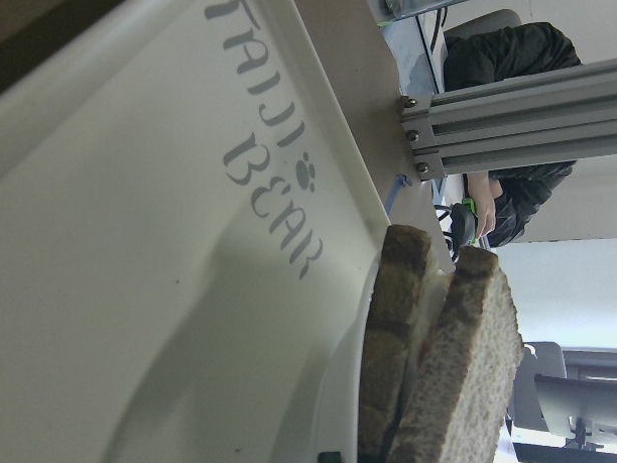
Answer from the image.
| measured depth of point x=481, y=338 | 6.3 inches |
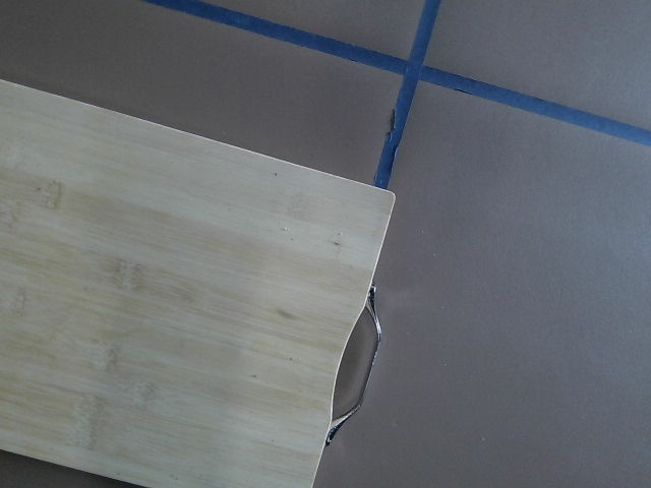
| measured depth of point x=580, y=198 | 13.2 inches |
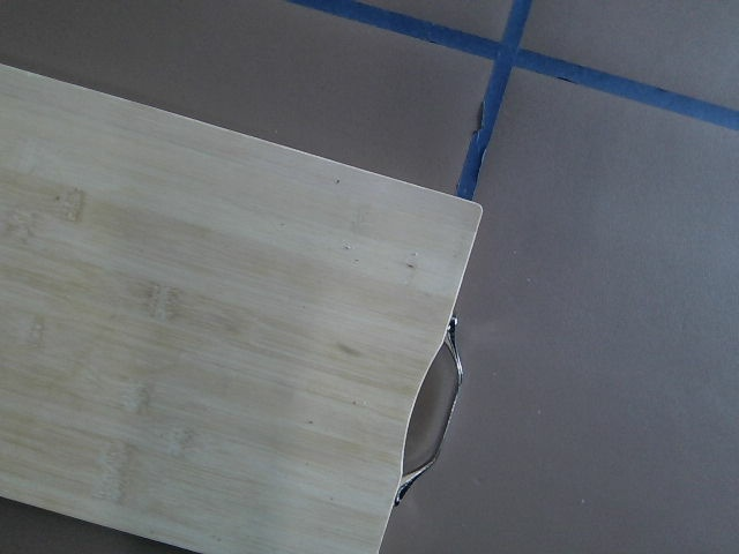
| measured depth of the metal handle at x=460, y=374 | 12.5 inches |
